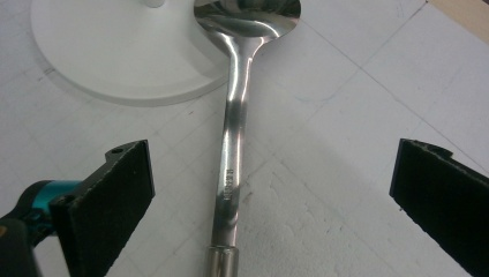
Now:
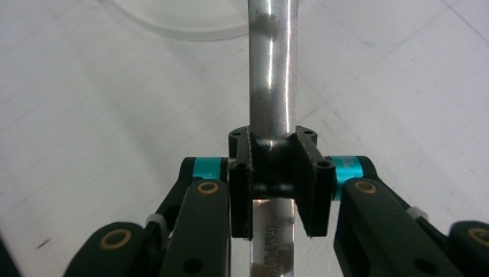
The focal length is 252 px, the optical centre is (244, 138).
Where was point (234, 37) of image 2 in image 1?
[184, 101]
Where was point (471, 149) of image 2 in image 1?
hidden
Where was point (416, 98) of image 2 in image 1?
[348, 144]
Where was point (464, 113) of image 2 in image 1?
[386, 153]
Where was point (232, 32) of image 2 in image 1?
[182, 97]
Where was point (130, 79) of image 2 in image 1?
[80, 147]
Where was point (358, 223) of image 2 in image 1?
on the gripper
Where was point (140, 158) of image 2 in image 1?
hidden
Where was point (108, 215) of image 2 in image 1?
out of view
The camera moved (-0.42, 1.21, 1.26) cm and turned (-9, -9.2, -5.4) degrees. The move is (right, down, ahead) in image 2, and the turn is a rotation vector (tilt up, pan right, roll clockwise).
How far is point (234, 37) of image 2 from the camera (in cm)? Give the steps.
Match in image 1: (184, 101)
Lens distortion: small
With the camera's turn undone = (184, 101) rotated by (9, 9.2, 5.4) degrees = (230, 57)
Parallax in y = 57 - 37 = 20 px
Pixels from centre = 57 - 138 = -81 px
Depth = (focal length · move down - pixels from centre · move ahead) / parallax = (252 · 1.21 - (-81) · 1.26) / 20 = (304.92 - (-102.06)) / 20 = 406.98 / 20 = 20.3 cm
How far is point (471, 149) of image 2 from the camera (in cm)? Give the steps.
Match in image 1: hidden, so can't triangulate
Depth by eye ≈ 17.4 cm
